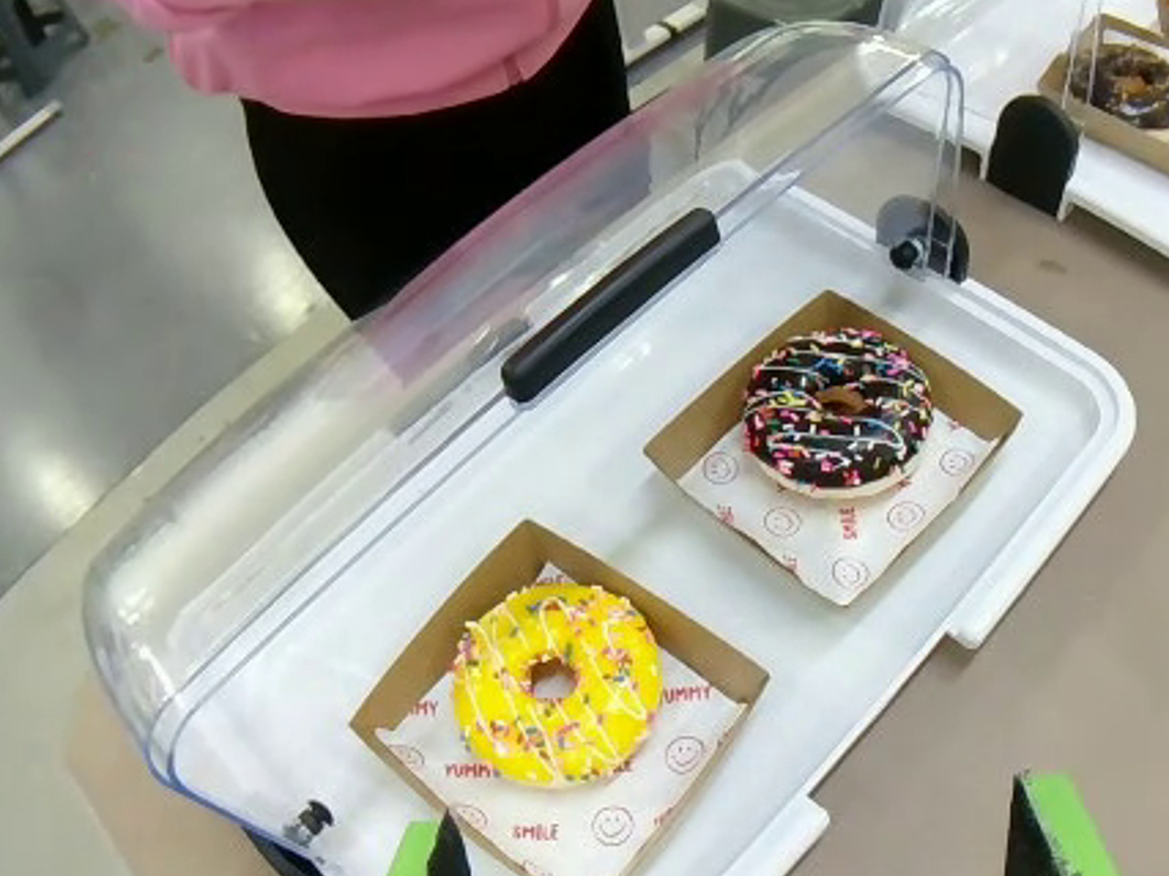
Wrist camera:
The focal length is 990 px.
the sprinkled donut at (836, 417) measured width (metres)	0.091
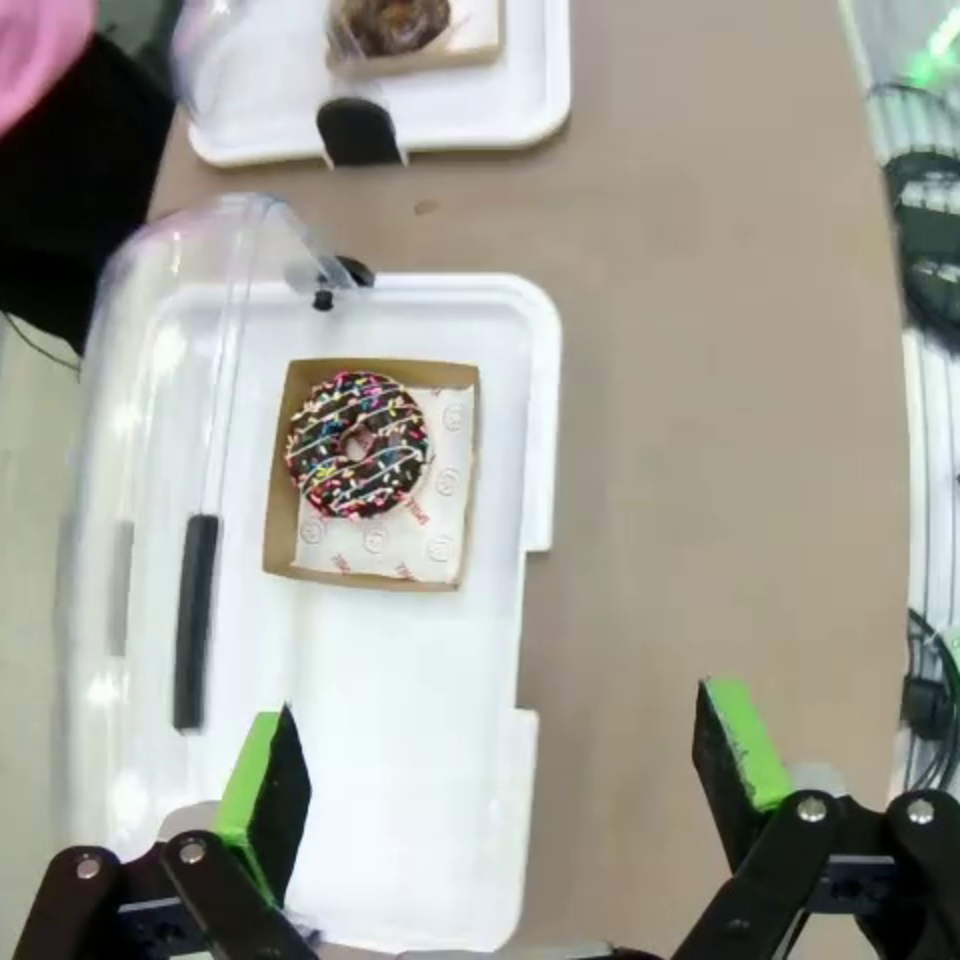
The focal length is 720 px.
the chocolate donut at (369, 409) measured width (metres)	0.092
